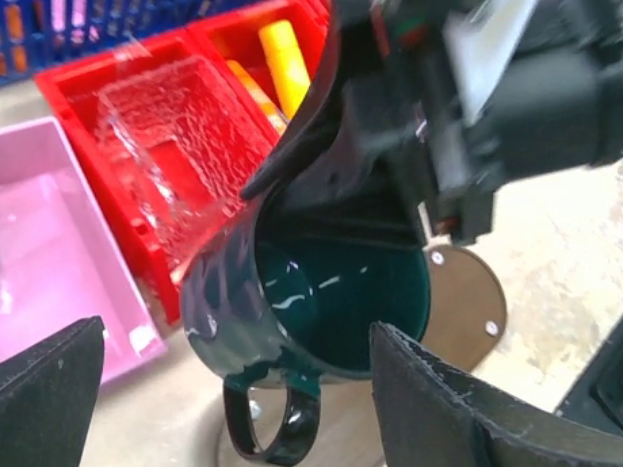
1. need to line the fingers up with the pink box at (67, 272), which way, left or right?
left
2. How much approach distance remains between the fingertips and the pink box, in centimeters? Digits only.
15.1
